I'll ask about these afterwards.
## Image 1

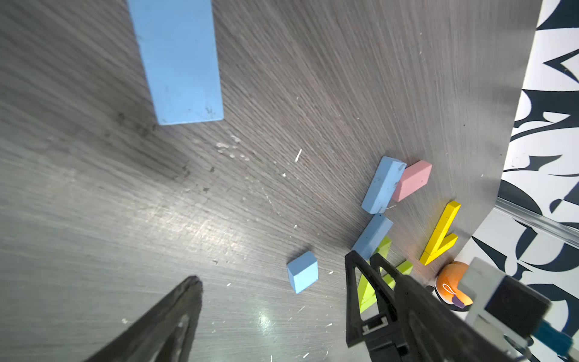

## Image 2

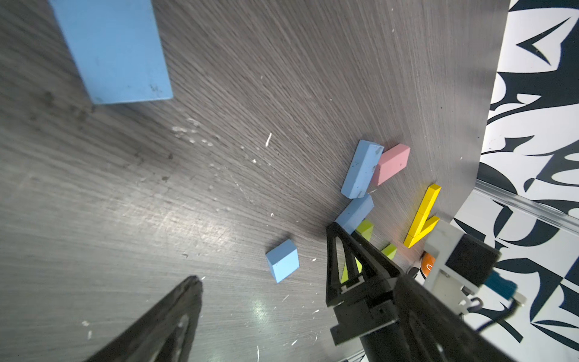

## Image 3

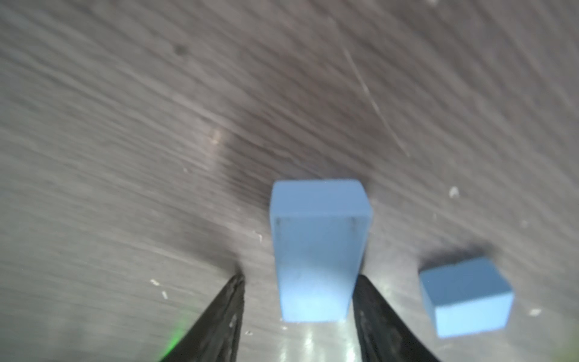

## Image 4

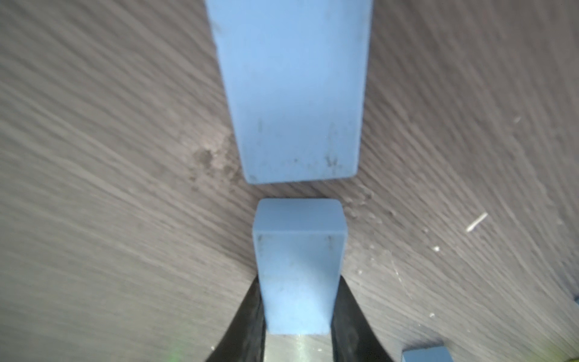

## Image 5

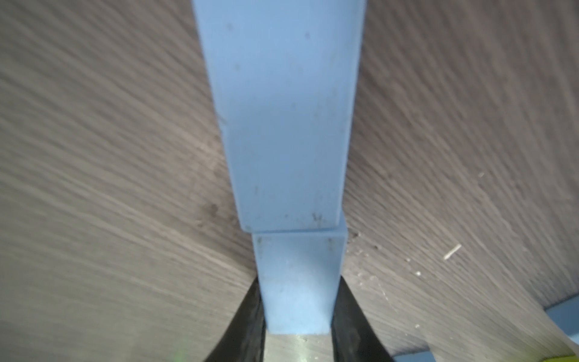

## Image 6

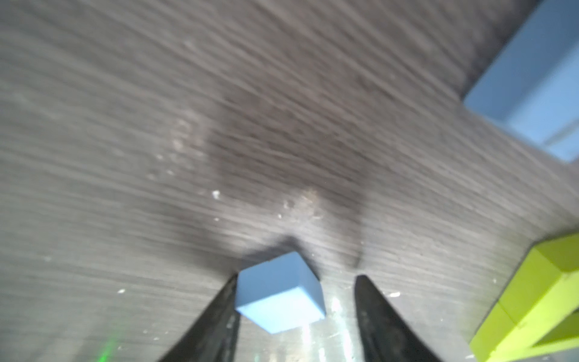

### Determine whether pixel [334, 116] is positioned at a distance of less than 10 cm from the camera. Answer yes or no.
yes

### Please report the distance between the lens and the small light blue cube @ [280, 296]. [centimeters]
7.5

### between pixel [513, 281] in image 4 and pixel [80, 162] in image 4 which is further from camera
pixel [513, 281] in image 4

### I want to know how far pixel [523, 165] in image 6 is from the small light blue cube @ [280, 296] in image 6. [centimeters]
9.8

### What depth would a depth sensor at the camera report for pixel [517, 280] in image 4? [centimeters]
10.2

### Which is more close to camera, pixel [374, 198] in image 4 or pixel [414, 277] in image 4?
pixel [374, 198] in image 4

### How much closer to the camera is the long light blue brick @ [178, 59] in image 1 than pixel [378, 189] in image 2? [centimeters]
20.6

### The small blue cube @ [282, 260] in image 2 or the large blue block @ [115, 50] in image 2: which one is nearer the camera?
large blue block

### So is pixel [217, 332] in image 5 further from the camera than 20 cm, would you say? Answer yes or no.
no

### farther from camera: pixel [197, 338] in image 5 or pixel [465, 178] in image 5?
pixel [197, 338] in image 5

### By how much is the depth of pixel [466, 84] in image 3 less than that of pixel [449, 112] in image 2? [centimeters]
27.5

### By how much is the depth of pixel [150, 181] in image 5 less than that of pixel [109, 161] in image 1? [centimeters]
3.2

